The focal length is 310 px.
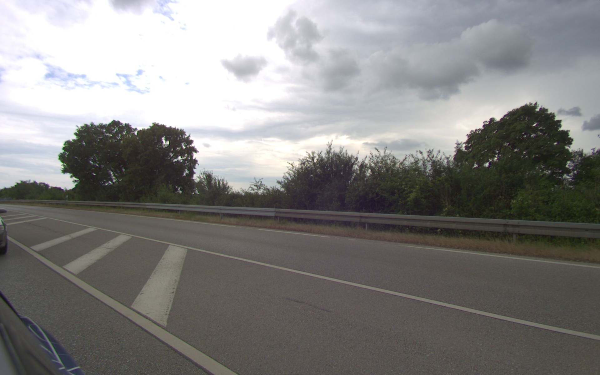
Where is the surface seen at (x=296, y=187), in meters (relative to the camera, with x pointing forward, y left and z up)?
(15.31, -0.07, -0.07)

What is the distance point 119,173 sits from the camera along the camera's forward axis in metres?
35.9

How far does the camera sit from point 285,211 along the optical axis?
12411 mm

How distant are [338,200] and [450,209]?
4302mm

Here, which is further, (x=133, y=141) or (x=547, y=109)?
(x=133, y=141)

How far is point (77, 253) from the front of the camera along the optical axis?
7642mm

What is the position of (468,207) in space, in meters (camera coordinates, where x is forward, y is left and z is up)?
(9.76, -5.43, -0.65)

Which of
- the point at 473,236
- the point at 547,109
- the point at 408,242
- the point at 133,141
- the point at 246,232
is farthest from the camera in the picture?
the point at 133,141

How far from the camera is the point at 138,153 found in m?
32.8

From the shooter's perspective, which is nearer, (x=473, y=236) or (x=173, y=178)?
(x=473, y=236)

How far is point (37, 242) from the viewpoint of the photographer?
9.45m

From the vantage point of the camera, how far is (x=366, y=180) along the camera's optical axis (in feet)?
41.8

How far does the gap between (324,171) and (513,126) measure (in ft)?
67.2

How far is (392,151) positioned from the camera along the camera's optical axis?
1232 cm

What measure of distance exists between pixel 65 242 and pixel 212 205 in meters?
9.43

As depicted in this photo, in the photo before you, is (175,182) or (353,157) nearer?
(353,157)

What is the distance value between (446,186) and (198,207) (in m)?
12.0

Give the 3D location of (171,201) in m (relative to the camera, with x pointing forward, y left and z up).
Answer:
(23.49, 9.33, -1.07)

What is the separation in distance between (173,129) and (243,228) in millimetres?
24507

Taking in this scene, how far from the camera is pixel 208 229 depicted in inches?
483

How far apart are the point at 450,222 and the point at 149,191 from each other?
91.9 feet

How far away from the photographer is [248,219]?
15732 millimetres

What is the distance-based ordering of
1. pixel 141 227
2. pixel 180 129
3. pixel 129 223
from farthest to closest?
pixel 180 129
pixel 129 223
pixel 141 227
